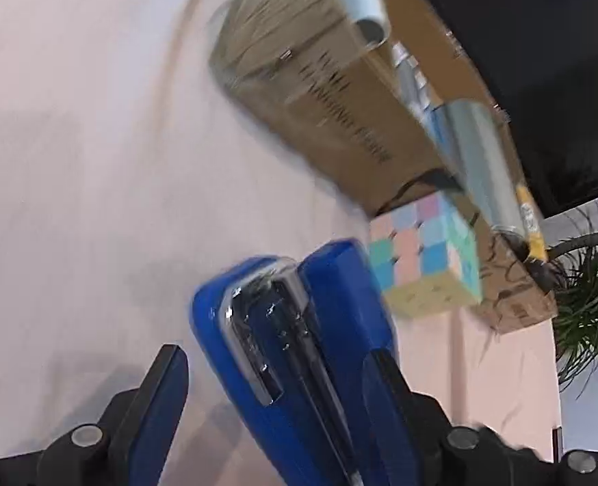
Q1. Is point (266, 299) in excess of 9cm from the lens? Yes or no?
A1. yes

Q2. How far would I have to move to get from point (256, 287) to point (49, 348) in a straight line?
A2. around 7.5cm

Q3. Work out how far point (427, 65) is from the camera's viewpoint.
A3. around 55.2cm

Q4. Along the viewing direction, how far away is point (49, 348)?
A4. around 11.2cm

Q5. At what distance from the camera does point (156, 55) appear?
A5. around 18.9cm

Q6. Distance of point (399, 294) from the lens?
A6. around 26.6cm

